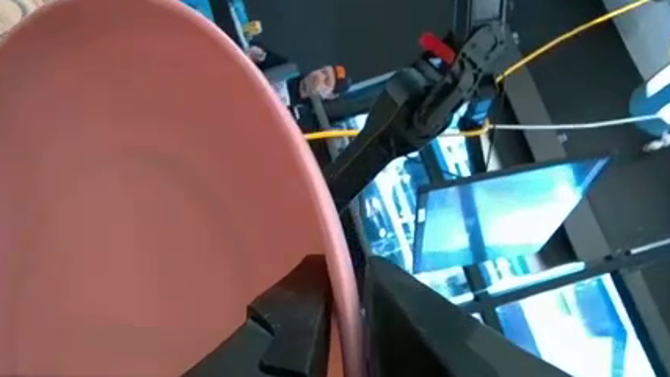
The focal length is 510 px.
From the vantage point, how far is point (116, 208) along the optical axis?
6.39 inches

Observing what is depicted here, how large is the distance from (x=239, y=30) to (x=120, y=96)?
2452 mm

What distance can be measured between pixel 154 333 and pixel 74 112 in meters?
0.078

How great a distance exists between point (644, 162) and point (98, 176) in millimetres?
3987

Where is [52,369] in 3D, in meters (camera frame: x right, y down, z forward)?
(-0.094, 0.061, 0.160)

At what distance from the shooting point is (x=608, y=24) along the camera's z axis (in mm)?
3715

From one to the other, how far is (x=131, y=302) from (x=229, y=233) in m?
0.044

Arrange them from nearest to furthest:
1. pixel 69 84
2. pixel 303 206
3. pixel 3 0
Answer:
pixel 303 206
pixel 69 84
pixel 3 0

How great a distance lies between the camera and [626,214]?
3.466 meters

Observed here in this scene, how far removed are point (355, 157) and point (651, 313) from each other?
3457 millimetres

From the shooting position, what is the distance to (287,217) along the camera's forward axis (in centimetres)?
12.5

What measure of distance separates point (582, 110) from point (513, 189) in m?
2.883

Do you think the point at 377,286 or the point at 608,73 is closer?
the point at 377,286

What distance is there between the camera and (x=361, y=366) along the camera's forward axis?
0.088 metres

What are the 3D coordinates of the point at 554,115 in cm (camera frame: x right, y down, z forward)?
(148.0, -49.6, 358.9)

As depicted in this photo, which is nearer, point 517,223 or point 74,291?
point 74,291

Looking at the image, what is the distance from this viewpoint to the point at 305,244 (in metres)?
0.121

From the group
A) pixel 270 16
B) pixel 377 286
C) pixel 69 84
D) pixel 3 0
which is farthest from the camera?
pixel 270 16

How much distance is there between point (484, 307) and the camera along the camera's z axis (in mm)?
3141

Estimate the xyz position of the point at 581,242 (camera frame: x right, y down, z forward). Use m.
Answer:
(1.578, 0.350, 3.423)

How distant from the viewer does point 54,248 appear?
169 mm

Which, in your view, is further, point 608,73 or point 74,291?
point 608,73

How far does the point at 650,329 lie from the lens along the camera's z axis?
3.283 metres
